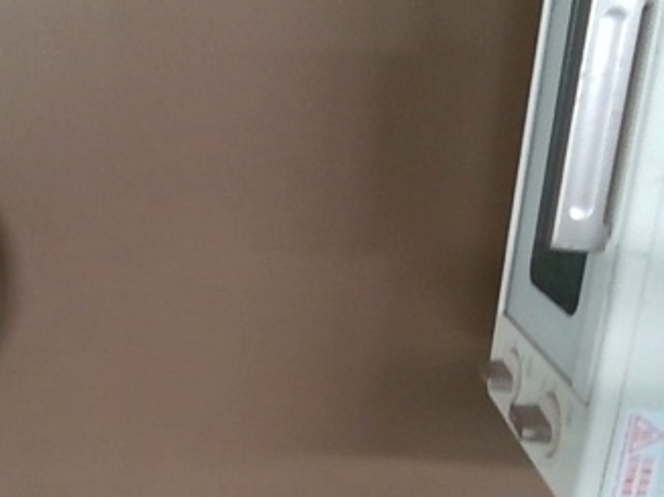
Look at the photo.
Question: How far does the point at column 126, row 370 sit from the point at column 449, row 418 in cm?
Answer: 25.9

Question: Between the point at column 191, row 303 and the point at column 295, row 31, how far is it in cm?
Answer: 21.4

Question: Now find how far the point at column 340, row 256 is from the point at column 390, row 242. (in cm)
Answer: 3.9

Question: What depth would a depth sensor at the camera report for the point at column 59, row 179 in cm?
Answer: 56.1

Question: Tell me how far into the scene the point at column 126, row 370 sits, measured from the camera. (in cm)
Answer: 60.0

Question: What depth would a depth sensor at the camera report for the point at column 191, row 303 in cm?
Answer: 59.3

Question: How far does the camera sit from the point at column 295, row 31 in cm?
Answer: 55.6

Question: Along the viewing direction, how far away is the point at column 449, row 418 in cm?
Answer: 63.3

